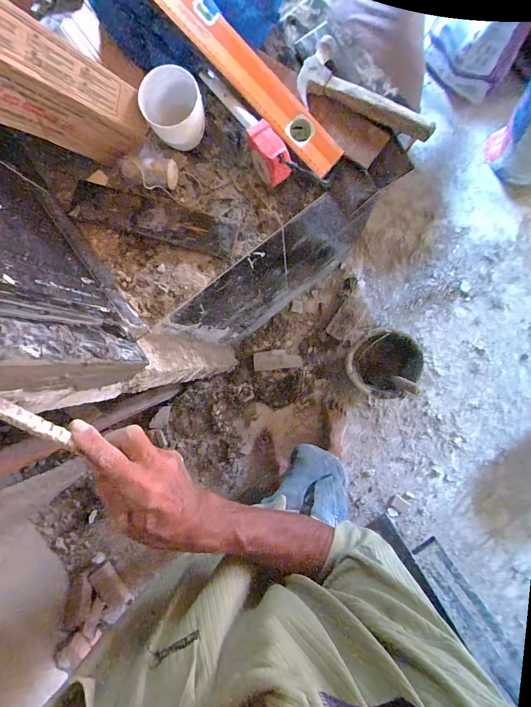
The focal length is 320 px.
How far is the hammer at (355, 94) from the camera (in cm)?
53.1
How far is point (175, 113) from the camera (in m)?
0.49
